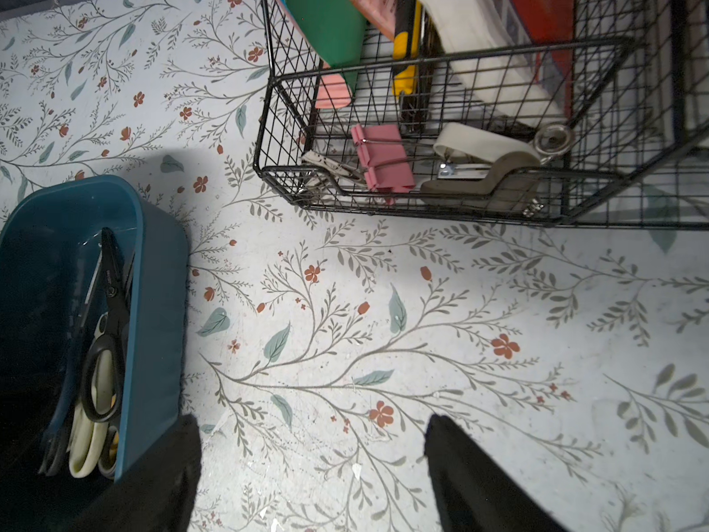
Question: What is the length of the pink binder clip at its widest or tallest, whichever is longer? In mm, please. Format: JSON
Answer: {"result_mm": 50}

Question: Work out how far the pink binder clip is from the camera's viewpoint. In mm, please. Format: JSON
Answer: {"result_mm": 207}

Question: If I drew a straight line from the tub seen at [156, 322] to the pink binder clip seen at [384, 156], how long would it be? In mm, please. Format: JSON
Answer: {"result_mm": 198}

